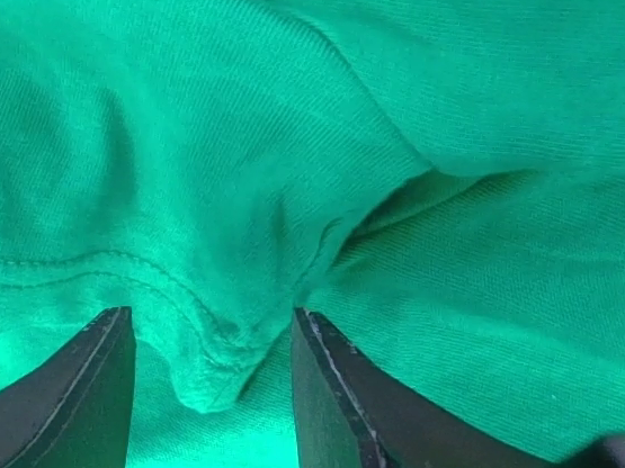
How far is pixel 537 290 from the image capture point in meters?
0.134

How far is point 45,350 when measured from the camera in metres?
0.189

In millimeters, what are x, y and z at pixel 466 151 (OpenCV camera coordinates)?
(25, -13, 123)

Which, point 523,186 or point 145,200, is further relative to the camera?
point 145,200

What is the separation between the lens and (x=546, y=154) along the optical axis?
121 millimetres

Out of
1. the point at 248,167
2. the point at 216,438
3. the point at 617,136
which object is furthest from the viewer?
the point at 216,438

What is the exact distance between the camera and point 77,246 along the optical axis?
0.502ft

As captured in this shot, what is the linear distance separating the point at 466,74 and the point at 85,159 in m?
0.077

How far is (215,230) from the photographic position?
0.145 metres

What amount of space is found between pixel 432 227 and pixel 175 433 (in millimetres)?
89

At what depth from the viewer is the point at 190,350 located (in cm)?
16.3

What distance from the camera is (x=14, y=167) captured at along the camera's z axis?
0.473ft

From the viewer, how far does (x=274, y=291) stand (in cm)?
15.1

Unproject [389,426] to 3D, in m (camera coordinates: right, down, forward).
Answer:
(0.009, 0.023, 0.087)

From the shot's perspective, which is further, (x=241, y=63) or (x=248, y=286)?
(x=248, y=286)

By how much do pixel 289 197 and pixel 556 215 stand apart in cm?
4.7

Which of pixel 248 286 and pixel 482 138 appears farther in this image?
pixel 248 286

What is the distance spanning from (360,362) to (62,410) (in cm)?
4.6

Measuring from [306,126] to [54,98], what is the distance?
0.054 m

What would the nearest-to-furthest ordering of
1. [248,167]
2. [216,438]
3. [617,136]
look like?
[617,136] → [248,167] → [216,438]

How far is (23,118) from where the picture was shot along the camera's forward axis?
0.472 feet

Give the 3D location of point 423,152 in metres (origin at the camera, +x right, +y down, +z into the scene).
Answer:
(0.018, -0.014, 0.125)

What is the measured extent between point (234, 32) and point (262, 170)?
2.6 cm
